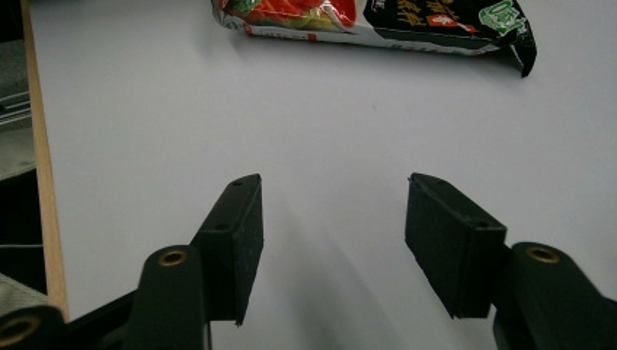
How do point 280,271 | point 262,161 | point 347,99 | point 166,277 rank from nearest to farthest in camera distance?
point 166,277, point 280,271, point 262,161, point 347,99

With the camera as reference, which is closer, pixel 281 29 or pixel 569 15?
pixel 281 29

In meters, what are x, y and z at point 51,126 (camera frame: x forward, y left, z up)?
(0.174, 0.142, 0.027)

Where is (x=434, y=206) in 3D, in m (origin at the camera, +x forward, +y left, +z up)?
(0.084, -0.033, -0.008)

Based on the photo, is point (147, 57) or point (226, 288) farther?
point (147, 57)

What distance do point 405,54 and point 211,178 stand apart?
0.154 m

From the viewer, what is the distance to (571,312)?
0.052 m

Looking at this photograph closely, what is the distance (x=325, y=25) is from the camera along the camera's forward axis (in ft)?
0.651

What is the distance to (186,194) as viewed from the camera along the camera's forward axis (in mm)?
152

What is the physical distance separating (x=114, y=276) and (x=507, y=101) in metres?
0.229

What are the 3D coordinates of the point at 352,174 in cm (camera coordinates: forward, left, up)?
(16.0, -2.3, 0.0)

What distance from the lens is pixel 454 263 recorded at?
0.244 ft

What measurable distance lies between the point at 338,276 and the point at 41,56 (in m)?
0.235

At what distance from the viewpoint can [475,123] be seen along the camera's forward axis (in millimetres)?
182

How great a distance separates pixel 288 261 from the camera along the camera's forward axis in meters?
0.134

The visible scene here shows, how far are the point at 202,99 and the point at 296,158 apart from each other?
0.231ft

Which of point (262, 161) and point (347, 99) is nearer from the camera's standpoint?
point (262, 161)

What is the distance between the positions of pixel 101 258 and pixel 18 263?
39 millimetres

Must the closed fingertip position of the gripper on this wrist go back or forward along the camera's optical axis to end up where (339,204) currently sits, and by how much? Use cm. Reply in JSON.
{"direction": "forward", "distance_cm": 3.8}

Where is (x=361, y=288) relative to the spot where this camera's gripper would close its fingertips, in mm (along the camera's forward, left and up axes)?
(16, -13, -40)

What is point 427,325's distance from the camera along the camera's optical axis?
12.1 cm

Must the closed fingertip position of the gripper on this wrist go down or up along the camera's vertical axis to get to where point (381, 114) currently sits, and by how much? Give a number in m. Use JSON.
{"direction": "up", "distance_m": 0.042}

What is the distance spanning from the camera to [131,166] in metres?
0.160

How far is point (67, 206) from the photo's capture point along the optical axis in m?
0.147

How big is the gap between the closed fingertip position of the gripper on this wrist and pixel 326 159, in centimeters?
5.5

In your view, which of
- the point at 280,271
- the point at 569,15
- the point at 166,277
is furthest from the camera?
the point at 569,15

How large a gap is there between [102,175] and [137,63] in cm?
8.8
